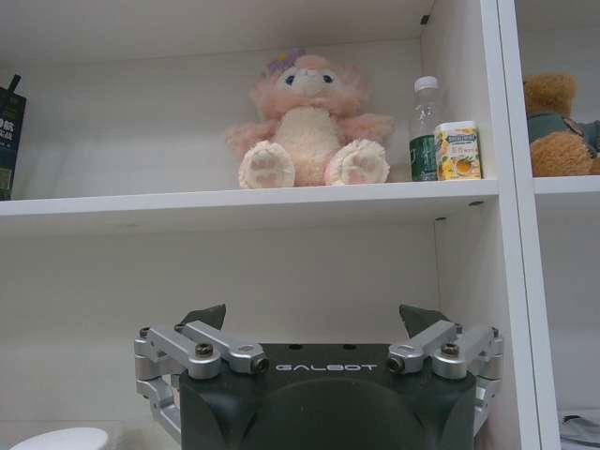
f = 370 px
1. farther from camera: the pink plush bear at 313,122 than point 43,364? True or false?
False
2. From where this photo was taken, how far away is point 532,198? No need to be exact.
16 inches
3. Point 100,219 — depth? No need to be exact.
19 inches
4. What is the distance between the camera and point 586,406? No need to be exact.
23 inches
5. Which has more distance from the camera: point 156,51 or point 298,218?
Point 156,51
